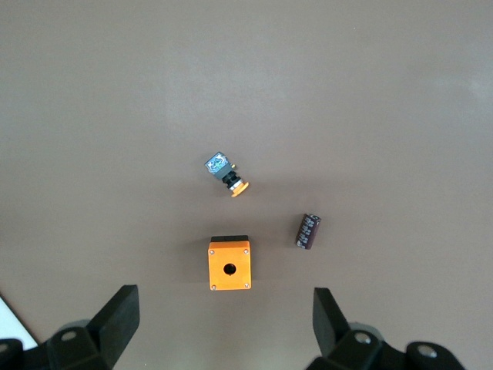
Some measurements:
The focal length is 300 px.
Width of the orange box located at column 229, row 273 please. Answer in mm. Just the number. 71
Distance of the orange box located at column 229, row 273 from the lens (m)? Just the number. 0.525
